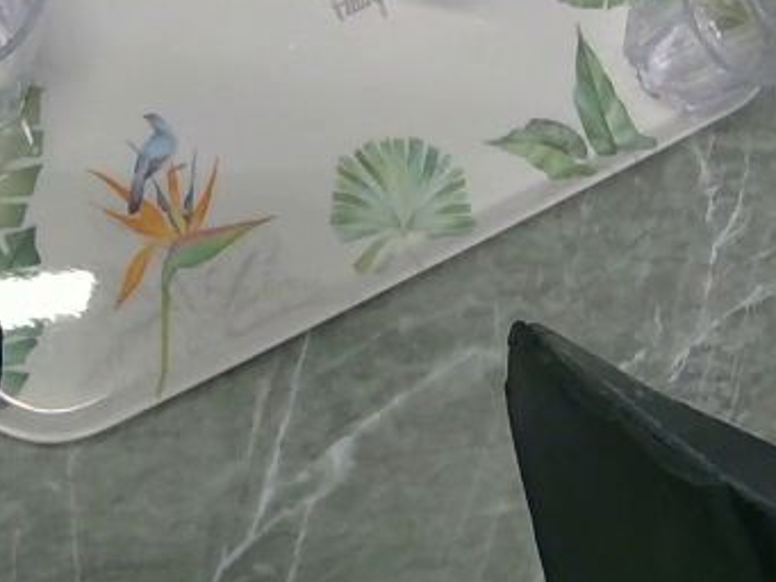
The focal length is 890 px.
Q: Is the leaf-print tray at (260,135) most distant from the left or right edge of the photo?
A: right
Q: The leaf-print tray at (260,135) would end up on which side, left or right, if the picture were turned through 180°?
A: right
